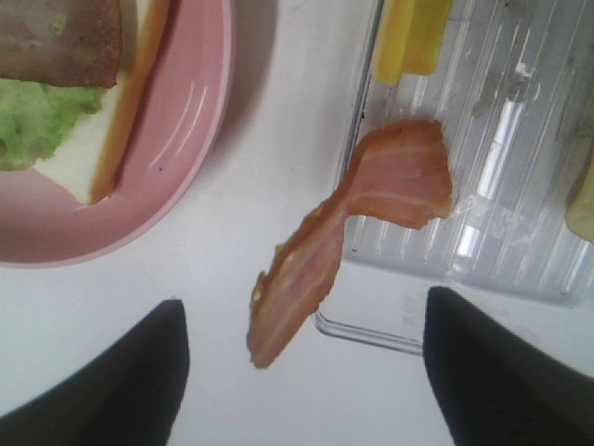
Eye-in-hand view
Compared with the spot at pixel [457, 179], is the spot at pixel [2, 352] closer to the camera? Return a boolean.
False
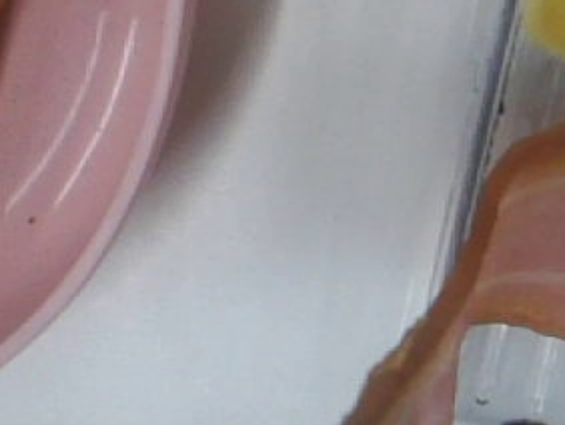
Compared with the spot at pixel [541, 11], is the spot at pixel [479, 349] closer to the camera? Return a boolean.
False
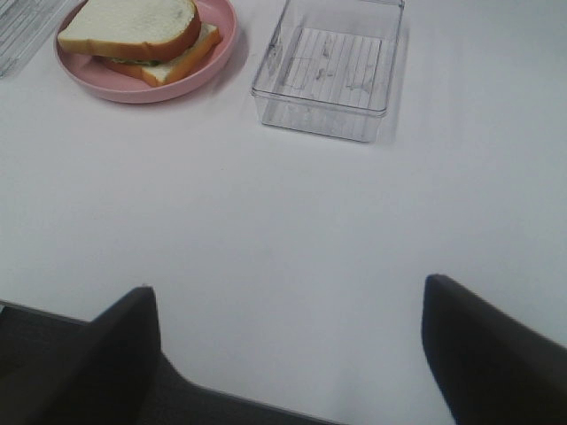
Compared with the spot at pixel [390, 345], is the spot at pixel [421, 204] closer to the camera? Return a boolean.
False
